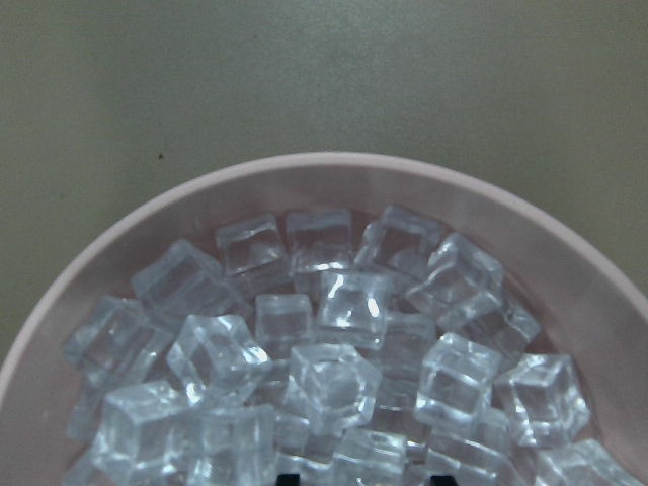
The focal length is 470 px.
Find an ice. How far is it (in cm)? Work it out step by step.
Position in the image: (539, 394)
Opposite edges: (525, 354), (557, 445)
Apparent span = √((557 - 525)² + (445 - 354)²) = 96 px
Actual span ≈ 3.4 cm
Distance from the camera = focal length × actual span / apparent span = 470 × 3.4 / 96 = 16.6 cm
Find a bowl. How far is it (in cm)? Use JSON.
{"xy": [590, 311], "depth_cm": 19.6}
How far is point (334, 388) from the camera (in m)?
0.168
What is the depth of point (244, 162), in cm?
22.4
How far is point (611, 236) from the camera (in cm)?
20.8
